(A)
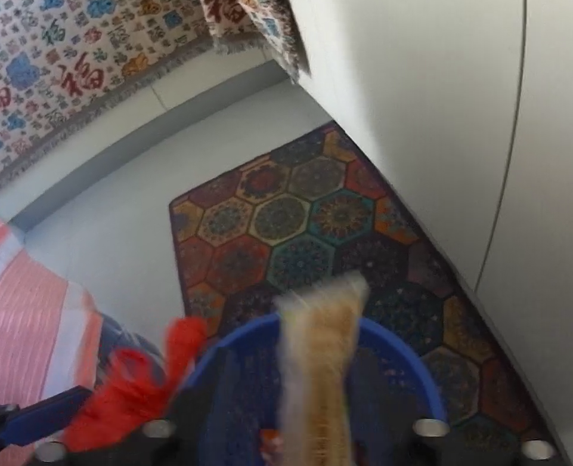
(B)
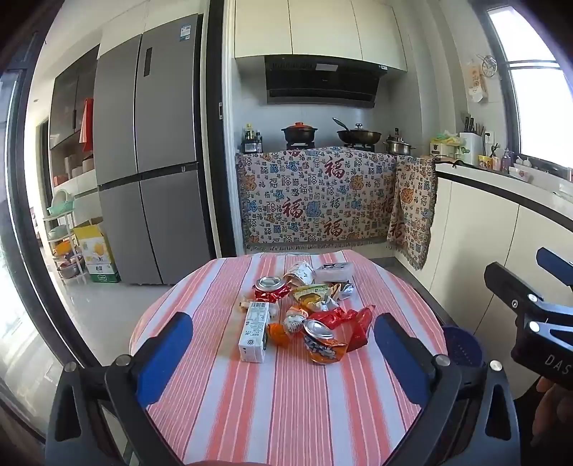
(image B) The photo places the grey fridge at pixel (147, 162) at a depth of 1048 mm.
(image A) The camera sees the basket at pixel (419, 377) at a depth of 280 mm.
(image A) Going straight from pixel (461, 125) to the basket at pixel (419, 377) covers 239 mm.
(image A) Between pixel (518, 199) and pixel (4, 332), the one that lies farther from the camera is pixel (518, 199).
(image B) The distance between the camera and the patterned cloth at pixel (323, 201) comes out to 1240 mm.
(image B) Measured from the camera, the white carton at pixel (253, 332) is 353 mm away.
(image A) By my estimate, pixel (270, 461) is 425 mm from the camera.
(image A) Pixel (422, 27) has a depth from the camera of 291 mm.
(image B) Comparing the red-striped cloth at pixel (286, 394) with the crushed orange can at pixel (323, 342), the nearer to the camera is the red-striped cloth.
